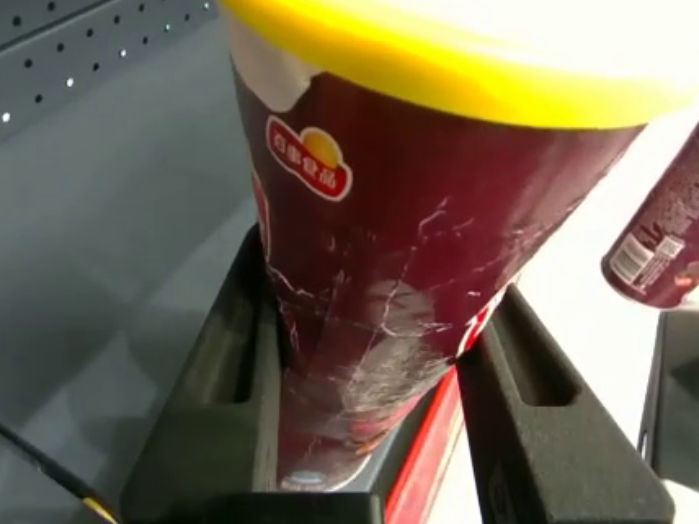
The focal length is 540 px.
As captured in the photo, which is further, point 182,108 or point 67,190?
point 182,108

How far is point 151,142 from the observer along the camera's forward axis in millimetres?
348

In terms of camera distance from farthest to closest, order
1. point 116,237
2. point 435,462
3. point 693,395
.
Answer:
point 693,395 → point 116,237 → point 435,462

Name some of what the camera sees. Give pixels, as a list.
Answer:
- can (405, 242)

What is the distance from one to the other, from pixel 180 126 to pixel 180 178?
0.180ft

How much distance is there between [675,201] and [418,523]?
306 mm

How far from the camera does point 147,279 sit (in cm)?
27.5

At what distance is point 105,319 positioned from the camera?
0.838ft

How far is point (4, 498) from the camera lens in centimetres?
19.7

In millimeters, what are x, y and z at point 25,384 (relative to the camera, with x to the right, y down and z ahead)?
(-142, 54, 227)

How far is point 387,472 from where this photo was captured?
228 millimetres

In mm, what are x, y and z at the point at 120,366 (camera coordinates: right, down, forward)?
(-105, 48, 240)

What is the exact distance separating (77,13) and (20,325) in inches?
8.68

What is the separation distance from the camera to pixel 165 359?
24.7 centimetres

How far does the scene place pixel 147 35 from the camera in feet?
1.357

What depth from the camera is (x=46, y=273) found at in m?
0.266

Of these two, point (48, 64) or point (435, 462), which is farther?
point (48, 64)

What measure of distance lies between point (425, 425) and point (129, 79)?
323 mm
